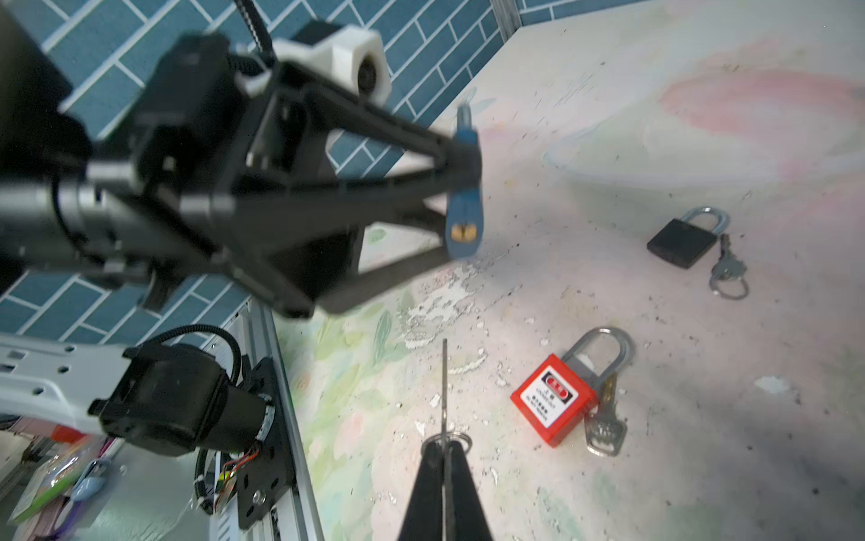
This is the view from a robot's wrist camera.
I'm curious how long the red padlock at [554, 399] is. Answer: 3.7 inches.
what length is the black padlock at [683, 241] Answer: 2.3 inches.
How far from the key at [605, 429] is the black padlock at [683, 241]? Answer: 5.6 inches.
